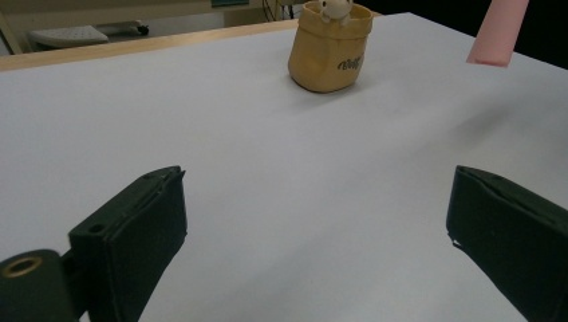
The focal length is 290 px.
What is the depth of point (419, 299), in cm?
16.1
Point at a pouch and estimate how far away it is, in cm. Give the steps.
Location: (328, 44)
Endpoints: (295, 36), (363, 54)
Size in the image = √((363 − 295)² + (54 − 36)²) = 70 px
True size ≈ 7.4 cm
Depth = focal length × true size / size in the image = 290 × 7.4 / 70 = 30.7 cm
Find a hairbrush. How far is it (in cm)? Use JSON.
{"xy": [500, 32], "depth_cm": 23.3}
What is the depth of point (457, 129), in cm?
29.6
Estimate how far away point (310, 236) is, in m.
0.185
